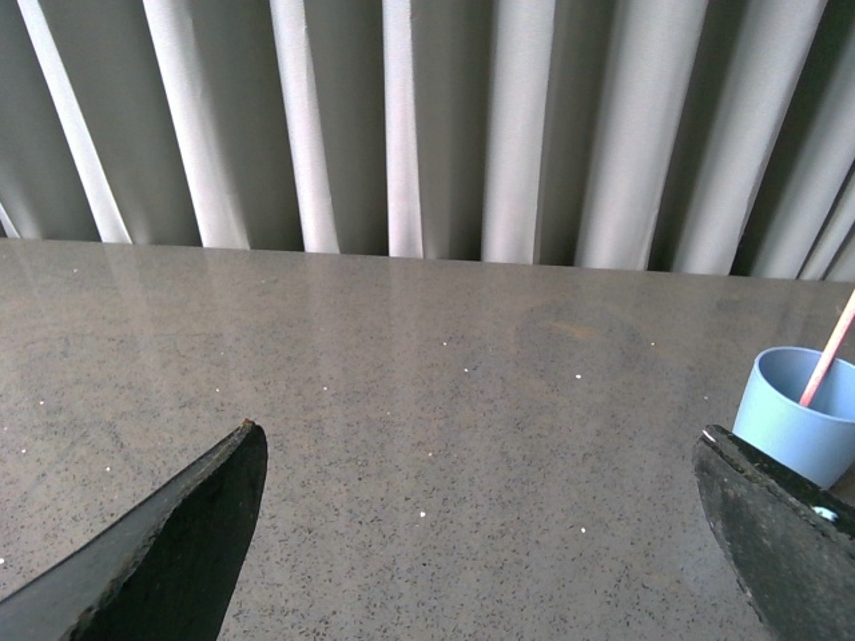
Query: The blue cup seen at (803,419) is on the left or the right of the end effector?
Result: Right
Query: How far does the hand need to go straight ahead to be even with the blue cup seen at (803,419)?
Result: Roughly 7.0 inches
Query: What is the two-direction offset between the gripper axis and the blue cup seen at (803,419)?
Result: 8.9 inches right, 5.7 inches down
